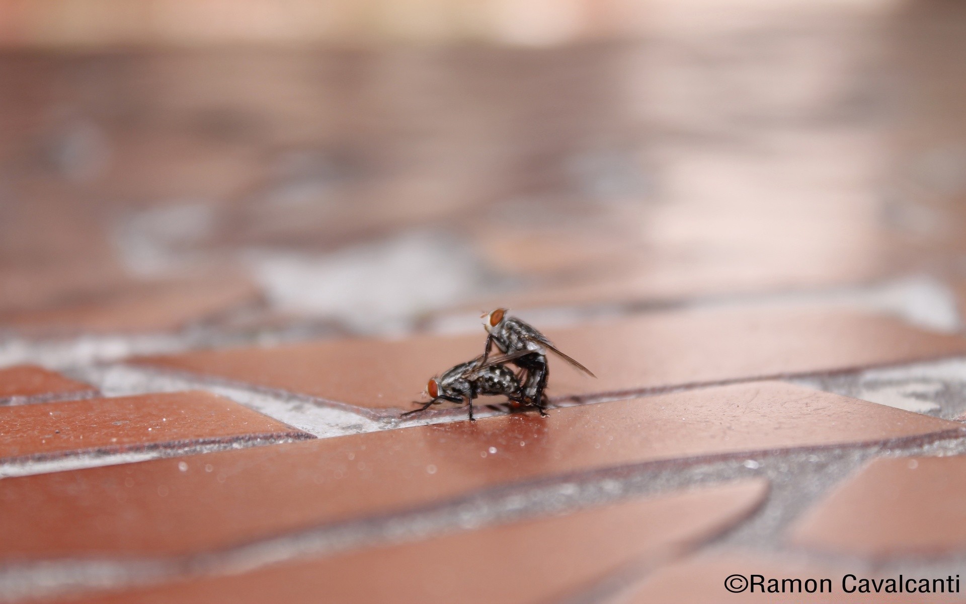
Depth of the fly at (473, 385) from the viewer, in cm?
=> 8.7 cm
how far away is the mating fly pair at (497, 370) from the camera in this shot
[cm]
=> 8.7 cm
